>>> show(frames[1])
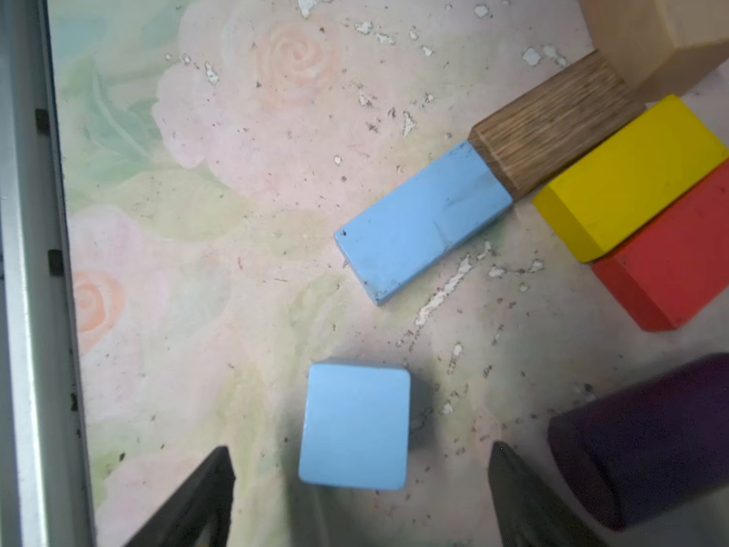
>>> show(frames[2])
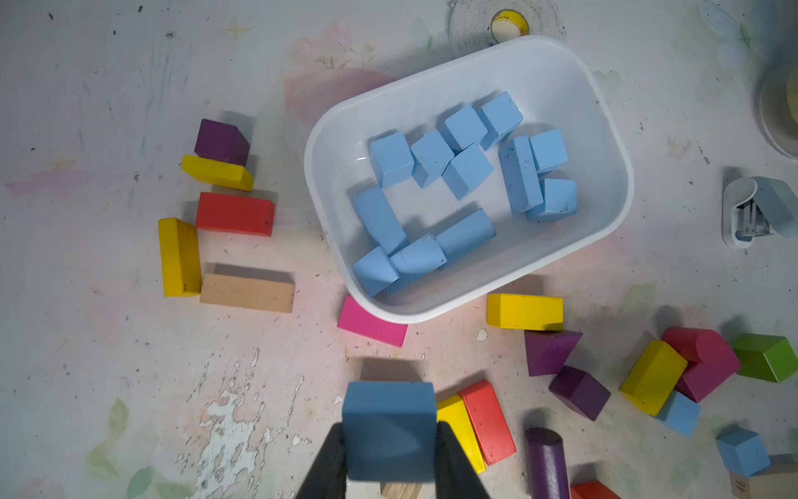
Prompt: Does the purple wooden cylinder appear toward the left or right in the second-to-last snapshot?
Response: right

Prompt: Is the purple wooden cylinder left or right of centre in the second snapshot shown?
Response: right

